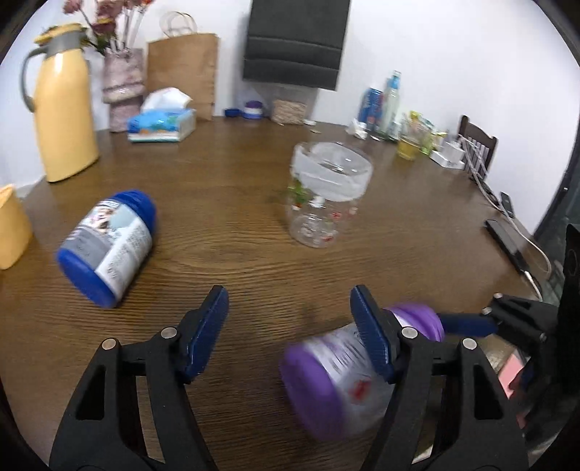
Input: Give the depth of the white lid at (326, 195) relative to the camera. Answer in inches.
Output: ~7.2 in
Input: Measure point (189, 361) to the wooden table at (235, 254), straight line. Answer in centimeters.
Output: ~14.9 cm
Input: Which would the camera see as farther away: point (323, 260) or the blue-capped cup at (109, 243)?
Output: point (323, 260)
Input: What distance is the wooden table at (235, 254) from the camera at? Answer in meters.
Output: ~0.208 m
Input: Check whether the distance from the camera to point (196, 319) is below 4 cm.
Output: no
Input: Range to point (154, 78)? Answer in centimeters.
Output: ~43.0 cm
